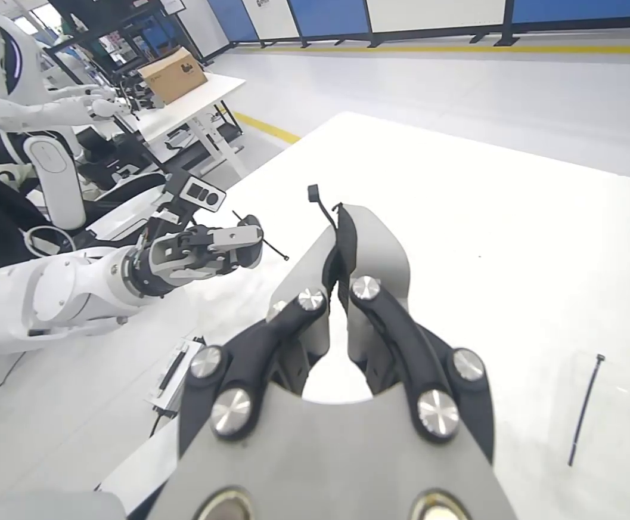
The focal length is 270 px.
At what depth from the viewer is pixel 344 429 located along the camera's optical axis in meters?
0.060

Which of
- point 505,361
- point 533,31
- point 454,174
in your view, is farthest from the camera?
point 533,31

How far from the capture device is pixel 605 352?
236mm

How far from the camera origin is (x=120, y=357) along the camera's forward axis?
57.80 inches

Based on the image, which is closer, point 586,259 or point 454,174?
point 586,259

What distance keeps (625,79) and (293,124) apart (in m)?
2.051

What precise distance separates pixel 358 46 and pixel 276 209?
276.6 cm

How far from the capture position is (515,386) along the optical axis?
26.0cm

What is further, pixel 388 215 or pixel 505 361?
pixel 388 215

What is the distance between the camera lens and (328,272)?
0.104 metres

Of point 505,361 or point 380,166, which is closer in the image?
point 505,361

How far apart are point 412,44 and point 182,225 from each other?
265.6 centimetres

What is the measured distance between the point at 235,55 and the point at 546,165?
456.5 cm

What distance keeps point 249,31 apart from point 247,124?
211.8 cm

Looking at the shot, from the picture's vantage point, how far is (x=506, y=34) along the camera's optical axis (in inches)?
57.52

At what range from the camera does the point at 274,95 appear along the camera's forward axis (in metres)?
2.476

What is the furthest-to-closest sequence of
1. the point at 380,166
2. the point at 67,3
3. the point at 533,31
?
the point at 67,3 → the point at 533,31 → the point at 380,166

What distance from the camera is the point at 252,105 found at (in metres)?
2.532

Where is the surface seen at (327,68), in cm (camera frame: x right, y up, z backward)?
(12.2, 189.1, -238.1)

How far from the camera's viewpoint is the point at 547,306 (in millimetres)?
276

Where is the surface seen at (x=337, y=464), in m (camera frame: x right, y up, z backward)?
(0.005, -0.038, -0.056)

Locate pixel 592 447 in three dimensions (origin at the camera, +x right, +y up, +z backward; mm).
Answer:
(240, -161, -216)

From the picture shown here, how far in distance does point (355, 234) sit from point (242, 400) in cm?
6.5
